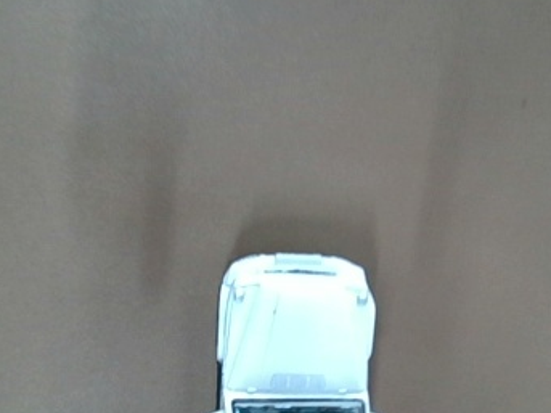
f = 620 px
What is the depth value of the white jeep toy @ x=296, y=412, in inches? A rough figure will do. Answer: That's 7 inches.
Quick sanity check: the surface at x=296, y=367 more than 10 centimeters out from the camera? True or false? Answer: true
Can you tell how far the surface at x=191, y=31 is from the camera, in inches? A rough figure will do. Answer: Maybe 8 inches.
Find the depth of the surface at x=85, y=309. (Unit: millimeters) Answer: That's 217 millimeters.
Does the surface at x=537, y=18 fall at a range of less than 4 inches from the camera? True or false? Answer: false
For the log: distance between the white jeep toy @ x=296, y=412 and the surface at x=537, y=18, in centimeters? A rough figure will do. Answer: About 16 centimeters, straight-line.
